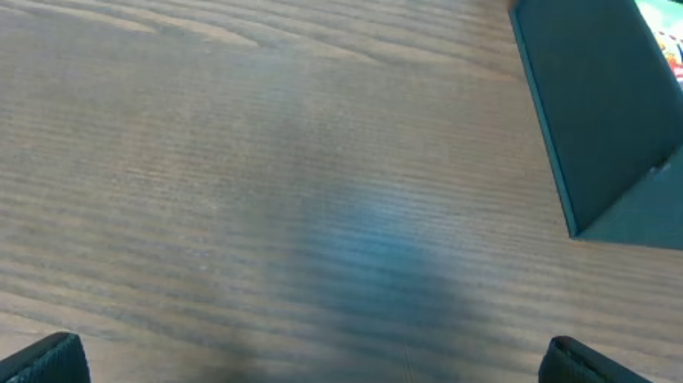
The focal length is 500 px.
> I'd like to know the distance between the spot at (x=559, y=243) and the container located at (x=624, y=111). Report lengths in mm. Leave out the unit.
67
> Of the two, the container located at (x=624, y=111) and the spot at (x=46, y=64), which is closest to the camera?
container located at (x=624, y=111)
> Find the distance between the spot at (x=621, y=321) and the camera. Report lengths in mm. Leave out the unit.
227
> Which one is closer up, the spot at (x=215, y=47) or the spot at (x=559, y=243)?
spot at (x=559, y=243)
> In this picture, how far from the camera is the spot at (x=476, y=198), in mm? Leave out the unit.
253
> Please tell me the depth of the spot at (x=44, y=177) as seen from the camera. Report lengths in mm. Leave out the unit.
222
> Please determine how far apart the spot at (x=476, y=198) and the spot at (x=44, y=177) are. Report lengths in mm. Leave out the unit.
209
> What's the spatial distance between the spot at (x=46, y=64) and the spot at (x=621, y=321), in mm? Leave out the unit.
315
